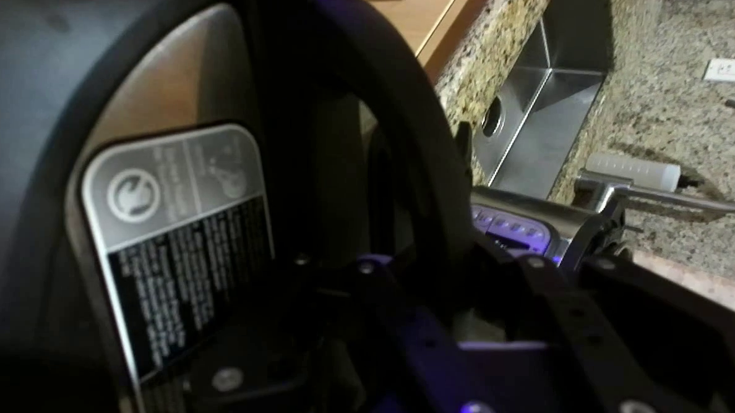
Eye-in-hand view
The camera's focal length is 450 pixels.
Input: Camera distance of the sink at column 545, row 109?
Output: 41.9 in.
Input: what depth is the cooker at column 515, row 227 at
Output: 17.8 in.
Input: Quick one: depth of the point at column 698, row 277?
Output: 32.3 in.
